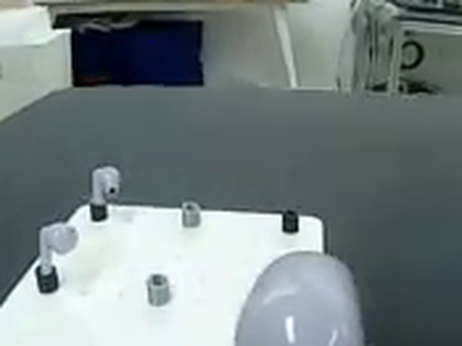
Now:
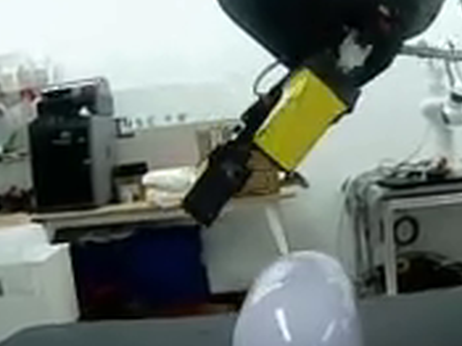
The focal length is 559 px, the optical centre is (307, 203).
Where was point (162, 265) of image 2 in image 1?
[160, 58]
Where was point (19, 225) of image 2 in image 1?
[22, 9]
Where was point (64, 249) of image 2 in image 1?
[65, 34]
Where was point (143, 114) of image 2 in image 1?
out of view
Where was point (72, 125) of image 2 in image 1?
out of view
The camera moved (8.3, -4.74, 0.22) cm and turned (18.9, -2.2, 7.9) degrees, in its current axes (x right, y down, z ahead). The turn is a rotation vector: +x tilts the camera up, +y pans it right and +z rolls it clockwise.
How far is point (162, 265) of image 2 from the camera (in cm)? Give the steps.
In image 1: (160, 58)
Lens distortion: too large to triangulate
Depth by eye ≈ 281.3 cm
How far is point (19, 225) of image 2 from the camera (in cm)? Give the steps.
In image 1: (22, 9)
Lens distortion: too large to triangulate
Depth by eye ≈ 214.0 cm
